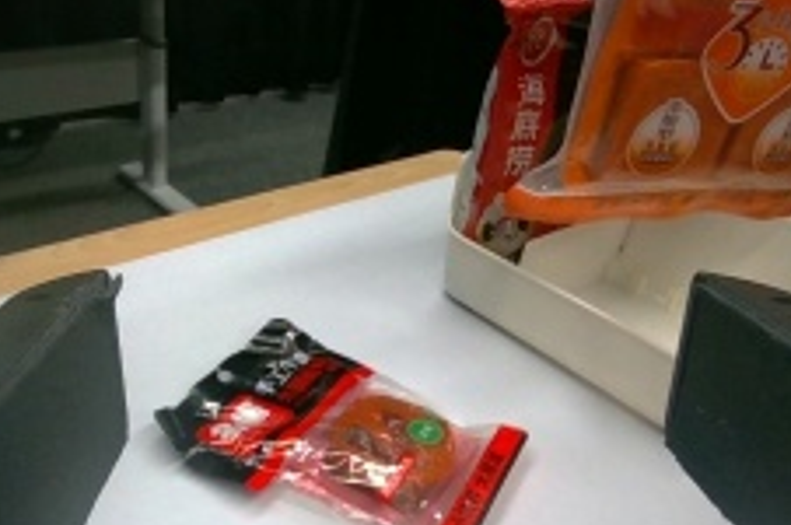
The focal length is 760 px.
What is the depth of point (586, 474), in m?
0.38
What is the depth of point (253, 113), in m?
2.60
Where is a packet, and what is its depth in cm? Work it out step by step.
Location: (292, 418)
Endpoints: (212, 374), (485, 516)
Size in pixels = sqrt((485 - 212)^2 + (516 - 374)^2) = 308 px
Physical size ≈ 15.3 cm
Depth = focal length * physical size / size in pixels = 760 * 15.3 / 308 = 37.8 cm
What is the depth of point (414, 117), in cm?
159.3
